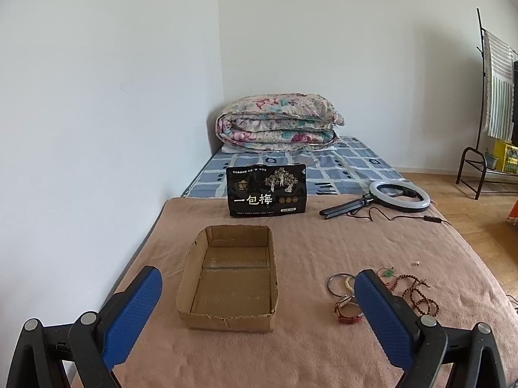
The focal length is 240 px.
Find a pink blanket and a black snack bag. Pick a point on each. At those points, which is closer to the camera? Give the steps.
Pink blanket: at (315, 372), depth ≈ 28.7 cm
Black snack bag: at (258, 190), depth ≈ 67.5 cm
Comparison: 28.7 < 67.5
Answer: pink blanket
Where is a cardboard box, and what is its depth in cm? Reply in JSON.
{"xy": [228, 289], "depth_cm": 45.1}
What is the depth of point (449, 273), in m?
0.412
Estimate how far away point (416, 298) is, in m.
0.376
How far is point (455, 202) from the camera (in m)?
1.287
